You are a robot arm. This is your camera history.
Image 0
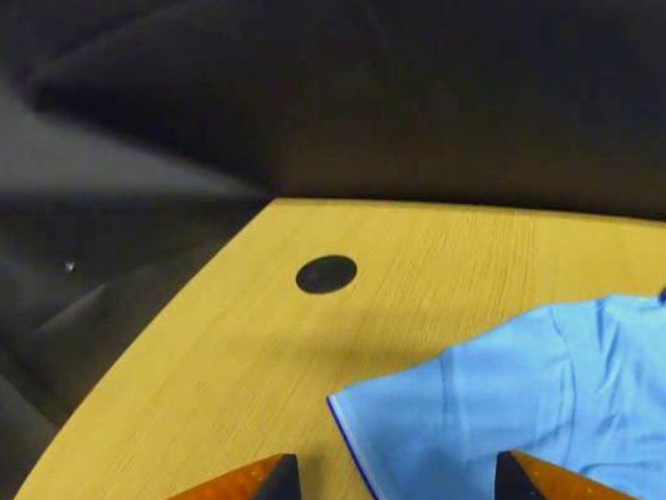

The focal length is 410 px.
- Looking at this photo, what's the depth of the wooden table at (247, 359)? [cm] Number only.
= 26.8
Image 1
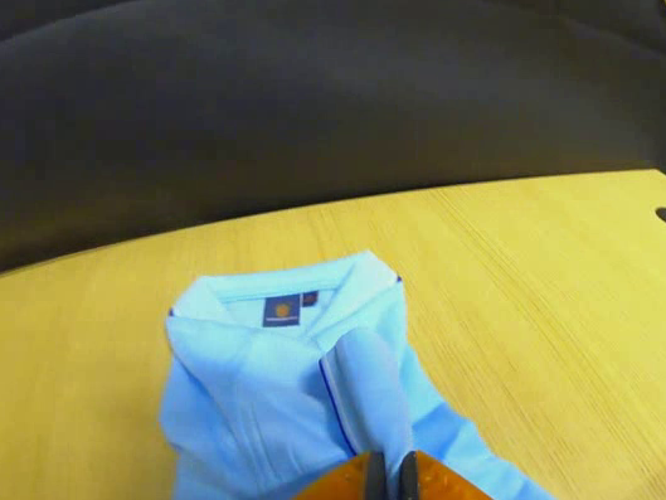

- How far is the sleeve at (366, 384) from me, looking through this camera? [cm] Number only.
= 17.2
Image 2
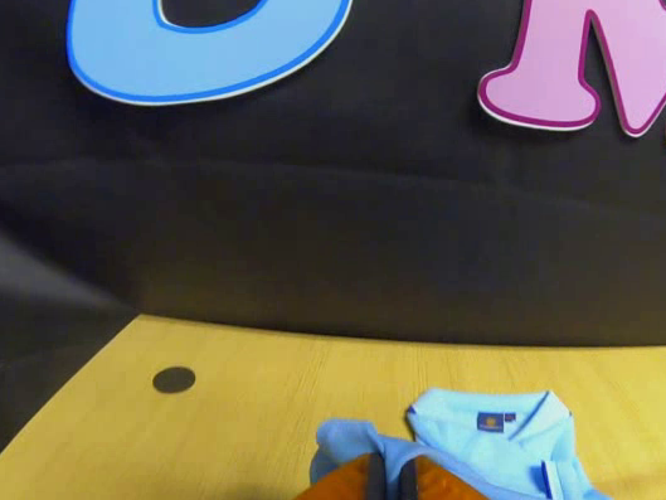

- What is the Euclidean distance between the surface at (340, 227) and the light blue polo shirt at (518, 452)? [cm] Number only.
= 30.6
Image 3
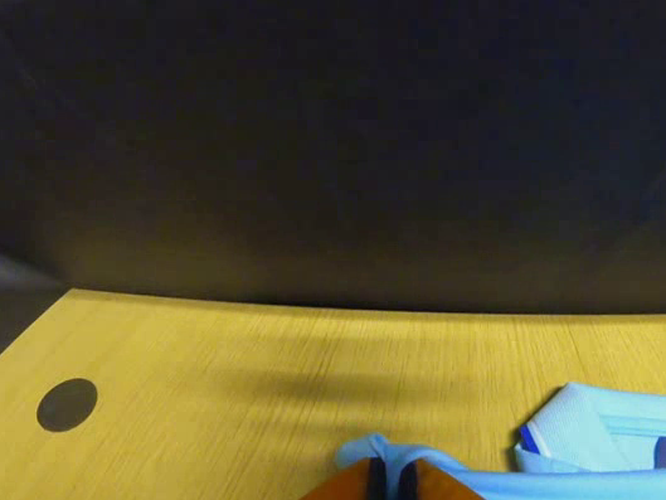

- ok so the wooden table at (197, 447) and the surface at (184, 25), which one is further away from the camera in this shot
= wooden table at (197, 447)
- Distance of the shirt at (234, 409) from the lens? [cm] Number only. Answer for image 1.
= 20.7
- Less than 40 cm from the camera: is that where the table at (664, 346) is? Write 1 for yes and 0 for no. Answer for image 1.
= 1
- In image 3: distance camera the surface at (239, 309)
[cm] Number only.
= 28.0
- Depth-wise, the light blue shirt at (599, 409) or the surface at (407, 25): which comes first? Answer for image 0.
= light blue shirt at (599, 409)
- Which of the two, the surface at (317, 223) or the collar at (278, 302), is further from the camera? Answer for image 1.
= surface at (317, 223)
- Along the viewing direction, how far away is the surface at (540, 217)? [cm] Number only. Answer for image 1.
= 37.4
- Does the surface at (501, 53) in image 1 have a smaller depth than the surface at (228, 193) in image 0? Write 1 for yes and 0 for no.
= 1
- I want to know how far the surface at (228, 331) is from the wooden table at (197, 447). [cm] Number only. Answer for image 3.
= 9.8
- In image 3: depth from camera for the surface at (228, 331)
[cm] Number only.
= 25.8
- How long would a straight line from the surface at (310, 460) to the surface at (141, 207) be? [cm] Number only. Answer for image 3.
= 17.5
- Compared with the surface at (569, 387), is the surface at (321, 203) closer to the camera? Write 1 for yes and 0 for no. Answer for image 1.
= 0
